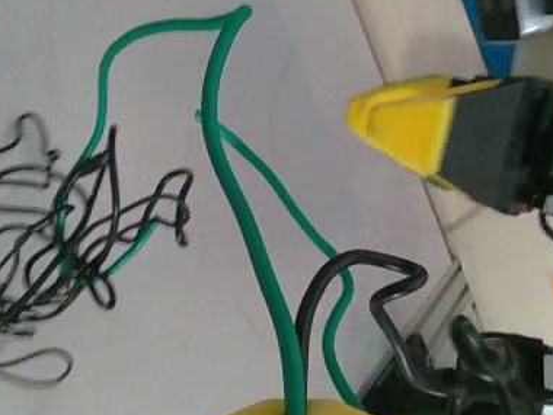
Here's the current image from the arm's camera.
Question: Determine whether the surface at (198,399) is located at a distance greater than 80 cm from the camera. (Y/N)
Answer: N

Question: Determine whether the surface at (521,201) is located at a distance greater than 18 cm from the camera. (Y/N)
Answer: Y

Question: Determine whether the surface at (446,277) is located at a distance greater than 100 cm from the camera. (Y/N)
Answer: N

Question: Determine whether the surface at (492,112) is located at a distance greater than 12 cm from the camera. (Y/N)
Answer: Y

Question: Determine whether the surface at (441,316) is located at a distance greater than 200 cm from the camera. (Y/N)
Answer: N

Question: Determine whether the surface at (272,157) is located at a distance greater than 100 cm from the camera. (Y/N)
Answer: N

